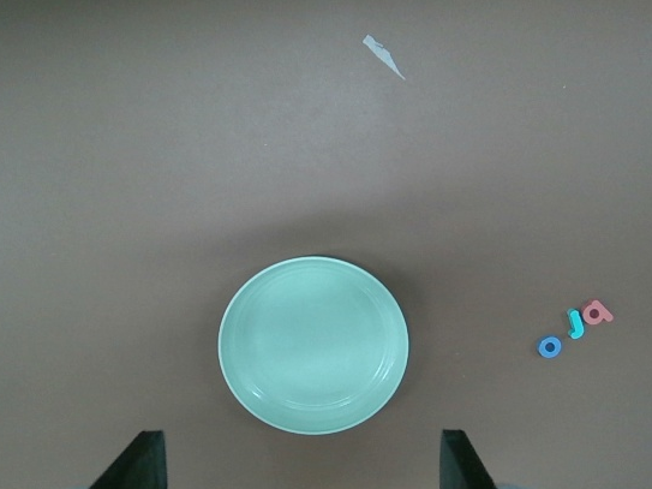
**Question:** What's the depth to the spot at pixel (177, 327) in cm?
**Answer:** About 50.7 centimetres.

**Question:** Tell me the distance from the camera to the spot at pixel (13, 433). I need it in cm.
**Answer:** About 52.8 centimetres from the camera.

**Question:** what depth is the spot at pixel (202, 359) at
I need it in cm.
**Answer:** Around 51.3 centimetres.

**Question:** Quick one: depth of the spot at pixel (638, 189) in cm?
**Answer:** That's 48.1 centimetres.

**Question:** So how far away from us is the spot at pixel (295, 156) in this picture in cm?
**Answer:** 47.7 centimetres.

